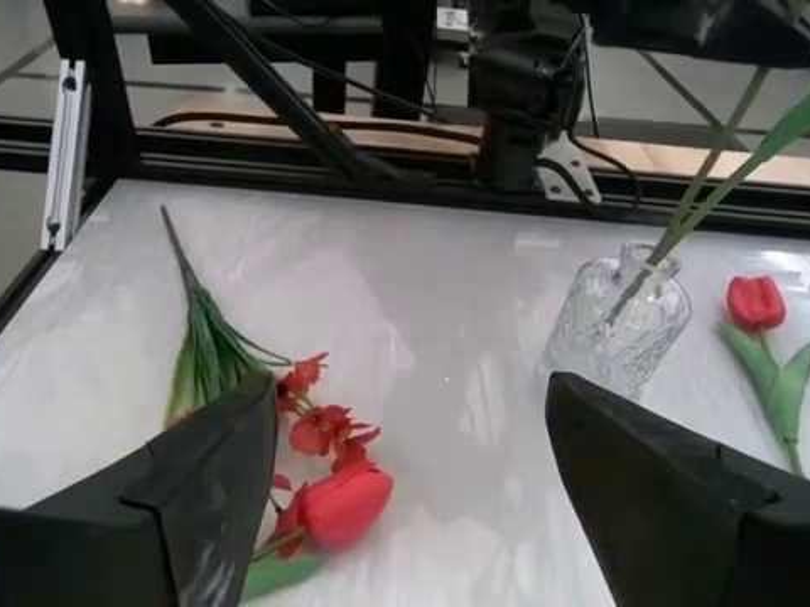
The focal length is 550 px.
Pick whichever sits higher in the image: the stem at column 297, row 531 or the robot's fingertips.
The robot's fingertips.

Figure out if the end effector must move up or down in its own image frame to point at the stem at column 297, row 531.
Down.

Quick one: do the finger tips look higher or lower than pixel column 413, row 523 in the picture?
Higher.

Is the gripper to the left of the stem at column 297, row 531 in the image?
No.

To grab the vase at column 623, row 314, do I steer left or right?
Right.

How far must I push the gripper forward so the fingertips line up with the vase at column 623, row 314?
Approximately 18.1 centimetres.

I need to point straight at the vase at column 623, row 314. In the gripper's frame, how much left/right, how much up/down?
13.1 centimetres to the right; 5.3 centimetres down.

